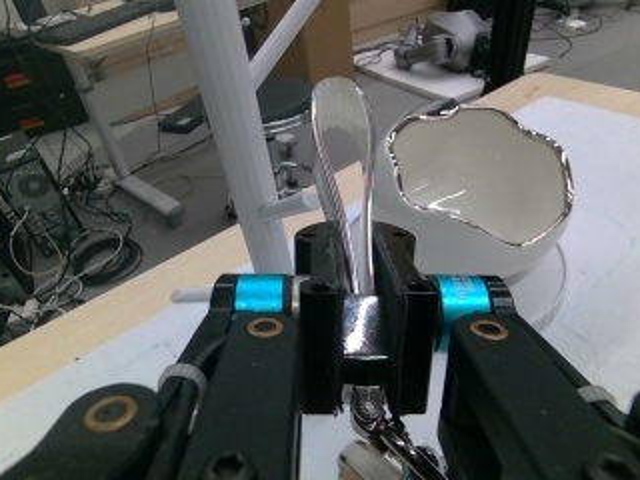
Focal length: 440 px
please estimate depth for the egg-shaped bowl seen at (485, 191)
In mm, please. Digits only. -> 334
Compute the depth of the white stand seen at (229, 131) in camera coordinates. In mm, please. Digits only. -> 169
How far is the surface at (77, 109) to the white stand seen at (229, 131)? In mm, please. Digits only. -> 2613
